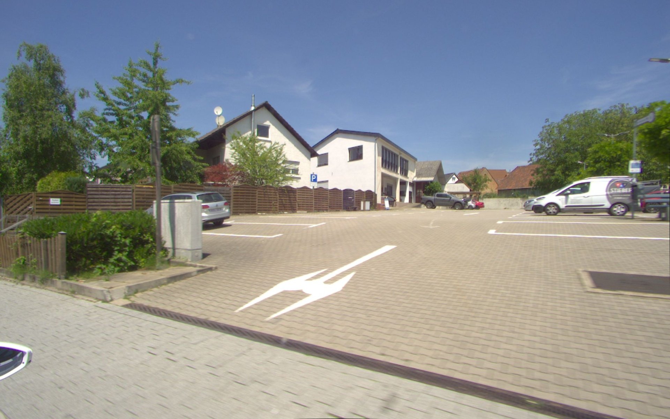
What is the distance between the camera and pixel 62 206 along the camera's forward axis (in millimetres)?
14878

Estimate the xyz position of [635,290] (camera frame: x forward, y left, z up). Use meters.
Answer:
(4.55, -4.00, -0.96)

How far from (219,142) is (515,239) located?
23.9 m

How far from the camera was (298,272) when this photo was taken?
6.48 meters

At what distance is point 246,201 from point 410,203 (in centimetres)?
3017

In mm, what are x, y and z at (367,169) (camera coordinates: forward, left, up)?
(35164, -3267, 4553)

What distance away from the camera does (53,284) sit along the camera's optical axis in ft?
21.2

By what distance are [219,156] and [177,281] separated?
23.7m

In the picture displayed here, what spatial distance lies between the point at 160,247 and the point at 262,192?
48.8 feet

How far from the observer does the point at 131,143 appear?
72.3 ft

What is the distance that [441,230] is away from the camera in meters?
10.3

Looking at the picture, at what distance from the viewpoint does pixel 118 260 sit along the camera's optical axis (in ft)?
24.1

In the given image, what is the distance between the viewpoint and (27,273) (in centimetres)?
687

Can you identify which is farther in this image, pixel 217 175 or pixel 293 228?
pixel 217 175

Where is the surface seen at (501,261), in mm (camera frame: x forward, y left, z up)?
(6639, -3215, -838)

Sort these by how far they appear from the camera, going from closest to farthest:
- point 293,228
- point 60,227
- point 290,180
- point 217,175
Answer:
1. point 60,227
2. point 293,228
3. point 217,175
4. point 290,180

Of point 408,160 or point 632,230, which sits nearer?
point 632,230

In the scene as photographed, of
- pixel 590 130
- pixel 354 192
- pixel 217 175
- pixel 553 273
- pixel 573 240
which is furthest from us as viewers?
pixel 590 130

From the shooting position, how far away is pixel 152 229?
7.90m

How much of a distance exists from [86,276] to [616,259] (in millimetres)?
10053

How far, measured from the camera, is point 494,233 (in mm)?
9421

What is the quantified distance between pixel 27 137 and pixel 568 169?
6542 centimetres

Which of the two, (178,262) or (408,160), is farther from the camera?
(408,160)
